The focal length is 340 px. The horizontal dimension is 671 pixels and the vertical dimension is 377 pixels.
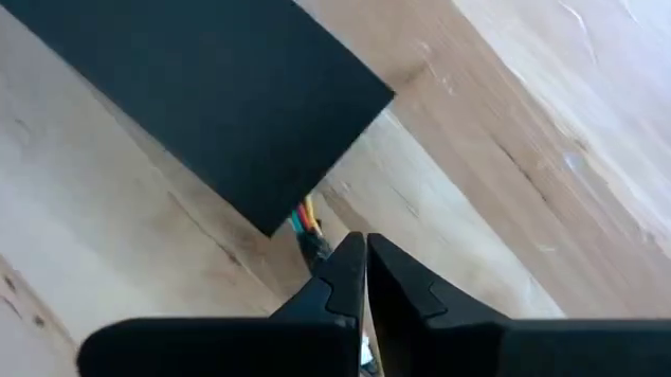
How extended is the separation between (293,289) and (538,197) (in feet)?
0.34

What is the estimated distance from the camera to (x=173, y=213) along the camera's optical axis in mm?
142

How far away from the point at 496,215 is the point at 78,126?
0.17 m

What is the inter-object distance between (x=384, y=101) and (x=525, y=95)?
53 mm

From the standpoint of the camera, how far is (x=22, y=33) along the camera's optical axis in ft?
0.44

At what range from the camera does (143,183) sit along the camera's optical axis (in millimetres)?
141

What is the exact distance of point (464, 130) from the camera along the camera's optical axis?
0.13 metres

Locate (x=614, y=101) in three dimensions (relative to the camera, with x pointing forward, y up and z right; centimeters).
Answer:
(12.7, 3.3, 10.4)

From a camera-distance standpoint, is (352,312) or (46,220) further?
(46,220)

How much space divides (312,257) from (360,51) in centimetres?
8.3

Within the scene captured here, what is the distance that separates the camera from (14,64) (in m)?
0.14

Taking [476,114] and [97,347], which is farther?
[476,114]

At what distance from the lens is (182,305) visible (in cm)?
14.7

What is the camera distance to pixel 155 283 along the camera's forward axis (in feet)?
0.48

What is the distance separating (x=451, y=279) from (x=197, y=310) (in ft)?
0.35

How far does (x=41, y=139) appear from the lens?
14.1 cm

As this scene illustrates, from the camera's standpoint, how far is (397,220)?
0.14 m

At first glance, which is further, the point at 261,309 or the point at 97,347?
the point at 261,309

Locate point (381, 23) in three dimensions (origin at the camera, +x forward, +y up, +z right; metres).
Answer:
(0.128, 0.062, 0.017)

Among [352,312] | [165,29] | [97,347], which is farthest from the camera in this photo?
[165,29]

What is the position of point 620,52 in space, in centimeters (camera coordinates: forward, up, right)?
(12.5, 5.0, 10.5)

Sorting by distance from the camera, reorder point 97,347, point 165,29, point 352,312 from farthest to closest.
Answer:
point 165,29 → point 352,312 → point 97,347
